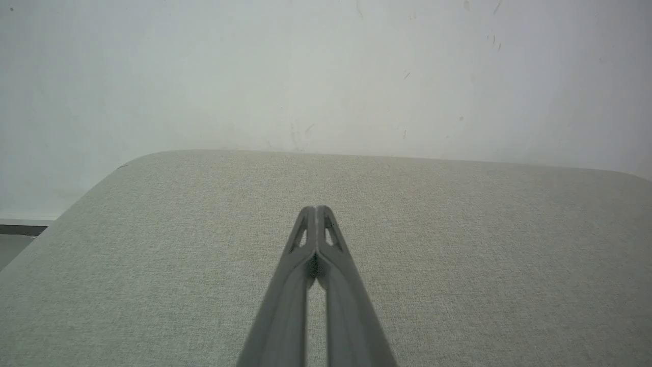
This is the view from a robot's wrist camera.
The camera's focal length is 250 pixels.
true distance the surface at x=226, y=347 to the surface at x=416, y=295 ... 0.150 m
depth gap the surface at x=602, y=213 vs the surface at x=226, y=347 ... 0.120 m
the surface at x=416, y=295 camera depth ... 0.204 m
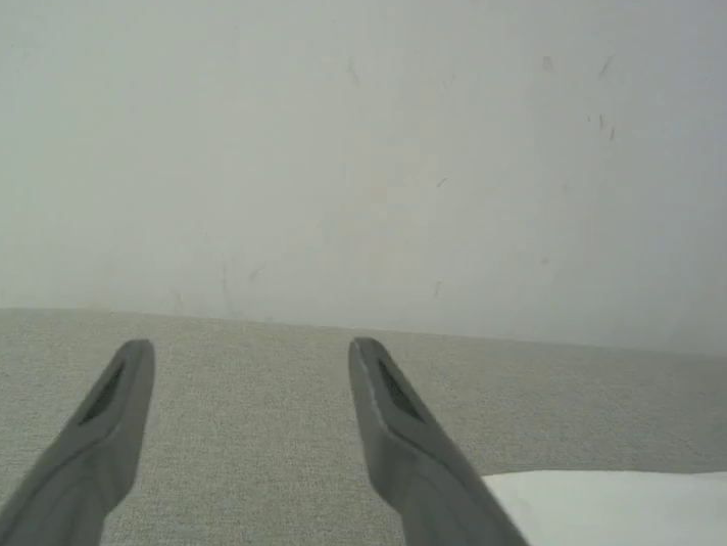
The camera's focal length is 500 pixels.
true distance the surface at x=447, y=479 to the surface at x=638, y=46 ... 0.632 m
depth gap the surface at x=638, y=46 vs the surface at x=128, y=56 ... 0.100 m
the surface at x=79, y=165 camera depth ... 0.512 m
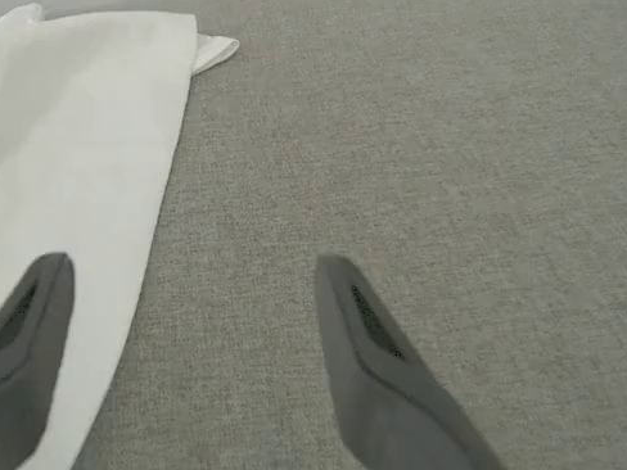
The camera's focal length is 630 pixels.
true distance the surface at x=240, y=190 to the surface at x=138, y=199 ... 0.039 m
the surface at x=614, y=256 camera depth ... 0.219 m
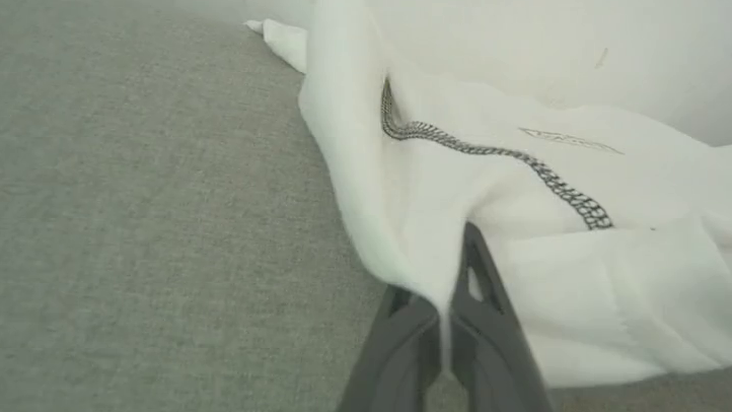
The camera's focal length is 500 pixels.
true distance the surface at x=10, y=210 to the surface at x=240, y=303 ... 0.087 m
the surface at x=116, y=272 camera depth ... 0.180 m
